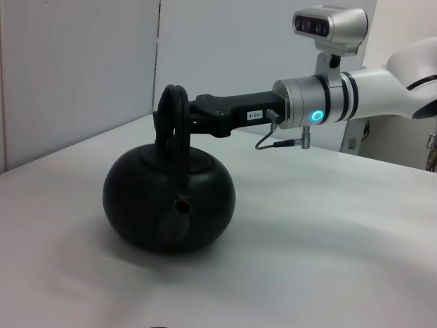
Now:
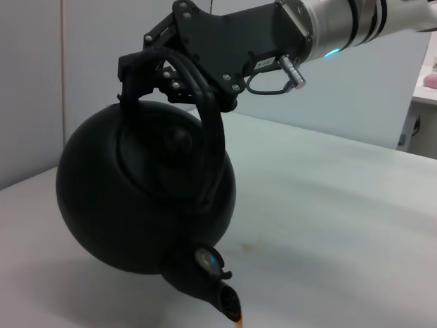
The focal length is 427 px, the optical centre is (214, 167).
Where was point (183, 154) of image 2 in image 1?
moved
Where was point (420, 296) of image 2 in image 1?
[351, 288]
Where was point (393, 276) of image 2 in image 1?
[327, 270]
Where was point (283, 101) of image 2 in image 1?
hidden
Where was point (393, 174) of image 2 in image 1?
[335, 175]
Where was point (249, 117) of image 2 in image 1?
hidden
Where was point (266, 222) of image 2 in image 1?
hidden
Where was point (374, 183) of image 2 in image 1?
[316, 184]
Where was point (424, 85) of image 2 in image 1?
hidden
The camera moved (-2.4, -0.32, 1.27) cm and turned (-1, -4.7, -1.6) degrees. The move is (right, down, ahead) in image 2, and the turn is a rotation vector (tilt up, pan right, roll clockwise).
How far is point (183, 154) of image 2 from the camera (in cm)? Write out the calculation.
In image 1: it moved, so can't triangulate
Depth ~ 28.1 cm
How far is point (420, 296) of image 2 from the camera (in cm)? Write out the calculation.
In image 1: (351, 288)
Lens distortion: small
Without the rotation = (351, 288) rotated by (1, 4.7, 1.6) degrees = (387, 288)
Shift in x = 387 - 420 = -33 px
Pixels from centre = 387 - 214 = 173 px
Depth = (focal length * move right - pixels from centre * move ahead) / shift = (427 * (-2.4) - 173 * 1.27) / (-33) = (-1024.8 - 219.71) / (-33) = -1244.51 / (-33) = 37.7 cm
